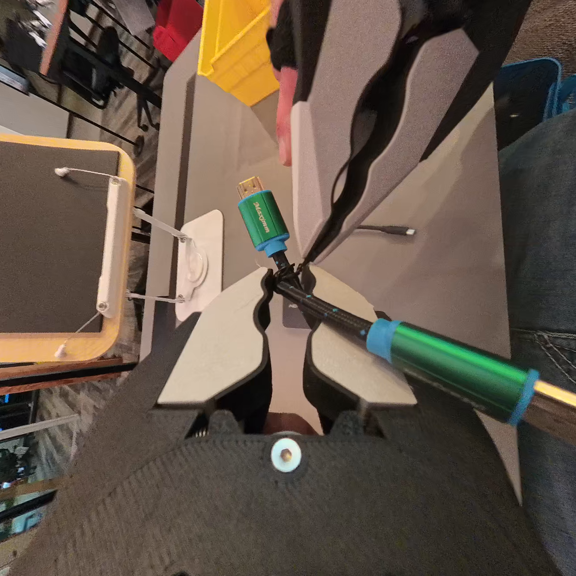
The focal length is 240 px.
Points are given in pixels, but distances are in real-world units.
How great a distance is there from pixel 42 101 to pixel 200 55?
656.0 cm

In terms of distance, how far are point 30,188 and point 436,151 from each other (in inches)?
21.92

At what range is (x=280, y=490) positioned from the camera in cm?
4.4

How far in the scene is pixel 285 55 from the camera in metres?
0.099

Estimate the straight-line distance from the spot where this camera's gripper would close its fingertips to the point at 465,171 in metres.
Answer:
0.227

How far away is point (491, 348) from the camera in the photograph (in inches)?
8.46

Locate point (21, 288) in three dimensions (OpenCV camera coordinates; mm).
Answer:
(-379, 1, 343)

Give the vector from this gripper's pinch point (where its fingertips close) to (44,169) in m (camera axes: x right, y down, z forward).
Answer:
(-0.372, -0.171, 0.227)

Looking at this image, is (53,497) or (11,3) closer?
(53,497)

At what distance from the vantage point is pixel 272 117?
1.389 feet

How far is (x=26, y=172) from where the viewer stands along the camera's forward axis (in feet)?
1.202

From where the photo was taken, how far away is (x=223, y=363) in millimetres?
73

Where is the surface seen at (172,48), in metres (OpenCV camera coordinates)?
(-0.994, -2.055, 2.071)

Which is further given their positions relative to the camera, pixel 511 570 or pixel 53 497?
pixel 53 497

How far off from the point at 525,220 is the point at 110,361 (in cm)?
301.4

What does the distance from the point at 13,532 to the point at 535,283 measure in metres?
6.011

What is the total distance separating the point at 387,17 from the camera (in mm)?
80

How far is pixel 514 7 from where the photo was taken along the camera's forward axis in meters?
0.089

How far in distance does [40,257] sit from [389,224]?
0.484 m

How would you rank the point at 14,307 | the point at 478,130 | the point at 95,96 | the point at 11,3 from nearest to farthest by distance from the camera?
the point at 478,130 < the point at 14,307 < the point at 95,96 < the point at 11,3

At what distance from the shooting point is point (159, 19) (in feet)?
6.847

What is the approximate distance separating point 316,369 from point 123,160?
1.573ft

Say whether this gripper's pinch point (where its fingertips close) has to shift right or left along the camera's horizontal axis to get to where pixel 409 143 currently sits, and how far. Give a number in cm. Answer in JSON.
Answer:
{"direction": "right", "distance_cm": 5.1}

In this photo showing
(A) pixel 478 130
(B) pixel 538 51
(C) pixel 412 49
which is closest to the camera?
(C) pixel 412 49

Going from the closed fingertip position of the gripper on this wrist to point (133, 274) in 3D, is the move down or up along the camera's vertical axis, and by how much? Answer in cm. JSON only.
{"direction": "up", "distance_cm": 13.7}

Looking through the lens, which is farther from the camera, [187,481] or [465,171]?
[465,171]

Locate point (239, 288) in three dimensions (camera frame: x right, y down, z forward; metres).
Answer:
(-0.021, 0.000, 0.106)
